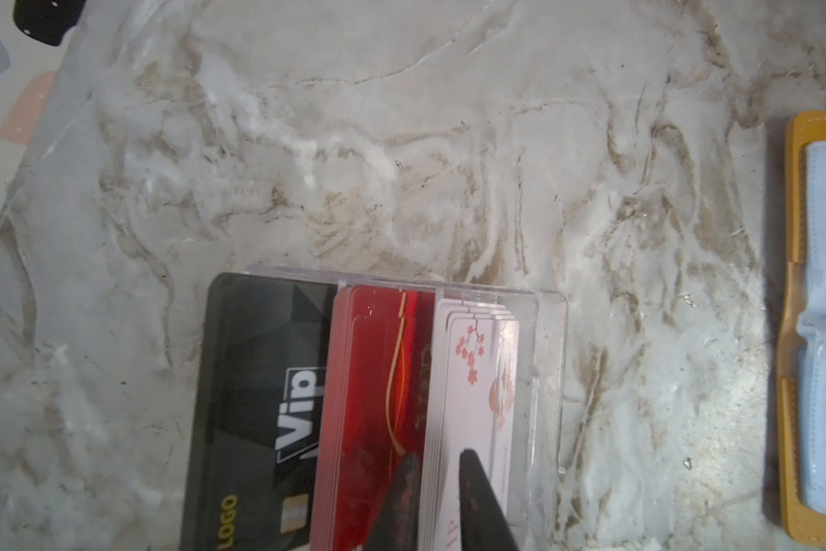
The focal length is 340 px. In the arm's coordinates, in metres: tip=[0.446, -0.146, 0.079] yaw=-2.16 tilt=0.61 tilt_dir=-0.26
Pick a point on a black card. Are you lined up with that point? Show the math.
Black card: pixel (257, 419)
Where the gripper would land if it went straight down: (445, 455)
Error right in the image ≈ -0.060 m
Error up in the image ≈ 0.011 m
Image right, in the arm's axes = (cos(yaw), sin(yaw)) = (cos(-2.16), sin(-2.16)) = (-0.556, -0.831)
Image up, in the arm's axes = (-sin(yaw), cos(yaw)) = (0.831, -0.556)
Move = error right × image right + error up × image up = -0.060 × (-0.556, -0.831) + 0.011 × (0.831, -0.556) = (0.043, 0.044) m
New position = tip + move = (0.446, -0.146) + (0.043, 0.044) = (0.489, -0.102) m
Length of the move = √(0.043² + 0.044²) = 0.062 m
Lined up (within 0.02 m)? 0.062 ≥ 0.02, so no
